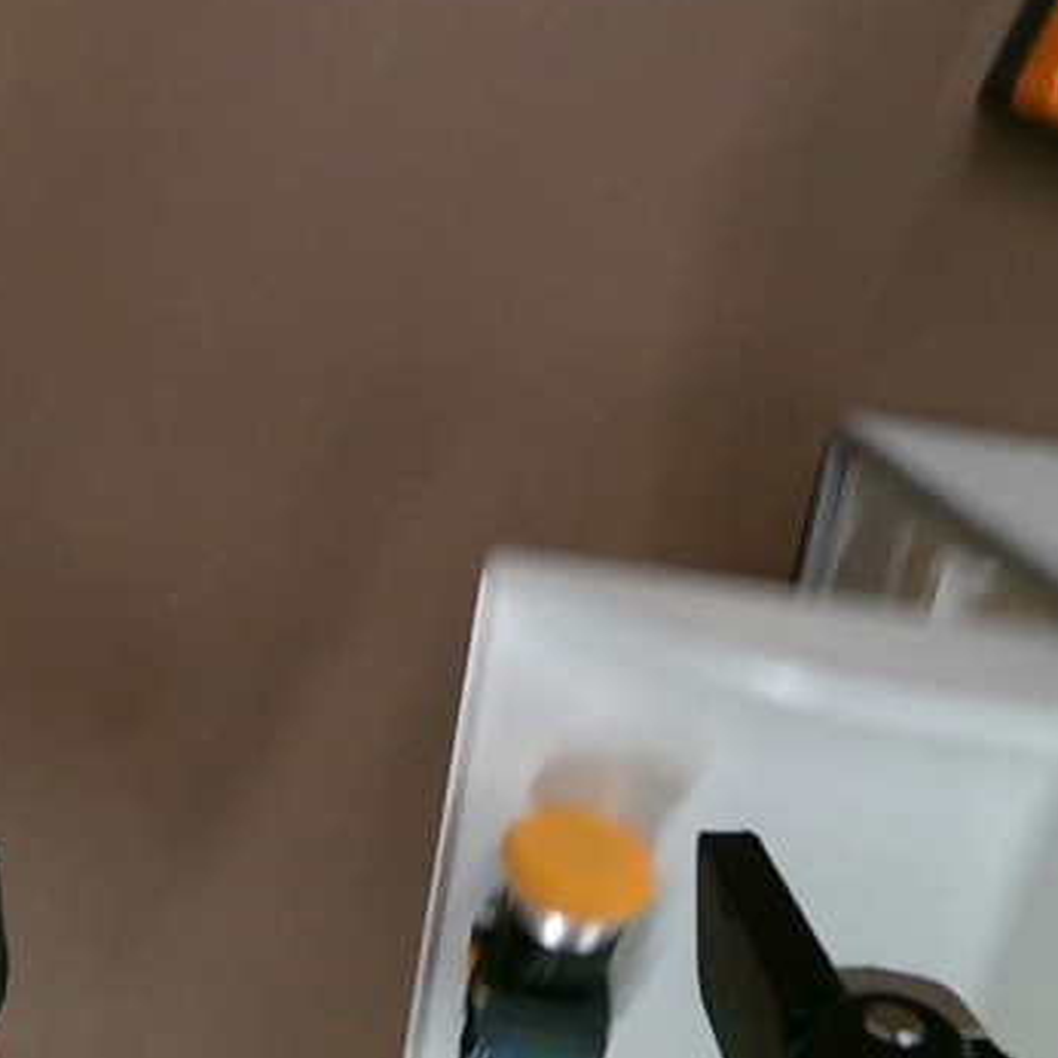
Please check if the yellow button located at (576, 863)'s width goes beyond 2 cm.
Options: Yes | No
Yes
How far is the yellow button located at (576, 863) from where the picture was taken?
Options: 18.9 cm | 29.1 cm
29.1 cm
